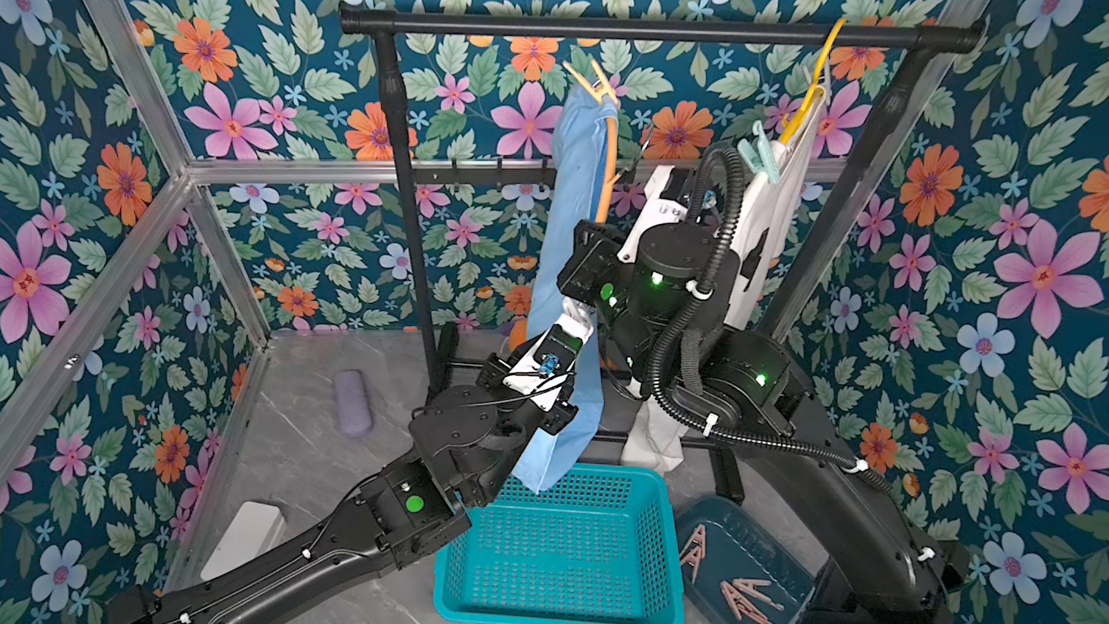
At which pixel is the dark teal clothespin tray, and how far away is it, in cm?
(734, 563), 89.0 cm
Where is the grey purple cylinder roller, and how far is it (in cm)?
(348, 384), 110.6 cm
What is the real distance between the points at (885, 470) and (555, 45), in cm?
89.5
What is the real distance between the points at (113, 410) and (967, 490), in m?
1.264
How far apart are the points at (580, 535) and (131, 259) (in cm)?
82.0
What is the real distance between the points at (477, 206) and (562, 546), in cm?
63.6
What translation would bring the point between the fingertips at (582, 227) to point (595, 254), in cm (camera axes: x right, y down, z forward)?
-0.5, 5.1, -9.4
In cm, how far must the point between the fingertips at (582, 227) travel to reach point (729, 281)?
23.5
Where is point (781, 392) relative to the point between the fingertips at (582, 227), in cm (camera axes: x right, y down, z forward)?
12.1, 17.2, -16.7
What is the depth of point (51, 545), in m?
0.697
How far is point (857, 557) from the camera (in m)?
0.414
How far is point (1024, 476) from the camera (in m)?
0.702
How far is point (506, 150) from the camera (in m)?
0.932
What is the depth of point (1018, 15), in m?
0.698
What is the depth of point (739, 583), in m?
0.859
